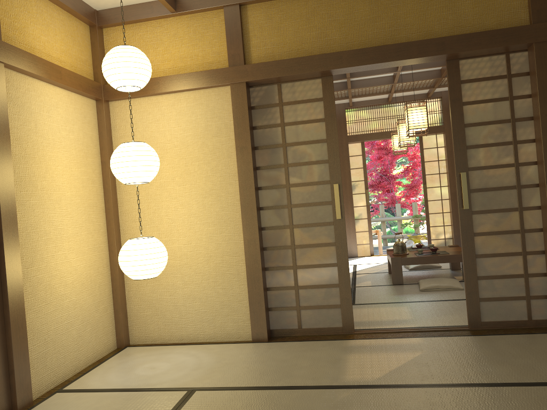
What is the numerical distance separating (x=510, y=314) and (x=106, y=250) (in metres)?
3.47

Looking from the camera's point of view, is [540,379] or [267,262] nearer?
[540,379]

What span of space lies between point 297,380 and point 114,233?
2151 millimetres

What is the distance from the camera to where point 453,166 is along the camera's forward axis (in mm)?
8799

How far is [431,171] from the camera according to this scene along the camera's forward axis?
9067mm

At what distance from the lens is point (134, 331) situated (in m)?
4.32

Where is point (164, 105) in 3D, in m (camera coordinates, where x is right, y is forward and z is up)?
(-0.97, 4.23, 0.89)

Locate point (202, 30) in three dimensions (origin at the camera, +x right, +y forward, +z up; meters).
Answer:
(-0.63, 4.16, 1.54)

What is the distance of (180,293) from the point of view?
167 inches

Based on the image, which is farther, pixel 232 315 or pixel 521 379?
pixel 232 315

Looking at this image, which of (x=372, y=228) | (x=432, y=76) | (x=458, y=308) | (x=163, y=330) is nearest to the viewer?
(x=163, y=330)

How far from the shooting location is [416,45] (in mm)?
3771

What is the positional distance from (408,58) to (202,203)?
82.5 inches

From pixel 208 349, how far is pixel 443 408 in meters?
2.02

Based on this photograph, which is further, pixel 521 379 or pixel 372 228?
pixel 372 228

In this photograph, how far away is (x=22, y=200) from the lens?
322 cm

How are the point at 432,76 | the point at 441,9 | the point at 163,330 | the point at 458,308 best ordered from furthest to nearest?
the point at 432,76 > the point at 458,308 > the point at 163,330 > the point at 441,9

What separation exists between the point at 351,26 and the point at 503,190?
1.83 m

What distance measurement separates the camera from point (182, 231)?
4225 mm

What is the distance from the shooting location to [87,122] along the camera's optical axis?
408 centimetres

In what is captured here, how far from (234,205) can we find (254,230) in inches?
11.5

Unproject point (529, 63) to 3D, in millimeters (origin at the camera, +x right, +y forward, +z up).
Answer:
(2030, 3755, 1124)

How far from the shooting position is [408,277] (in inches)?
254
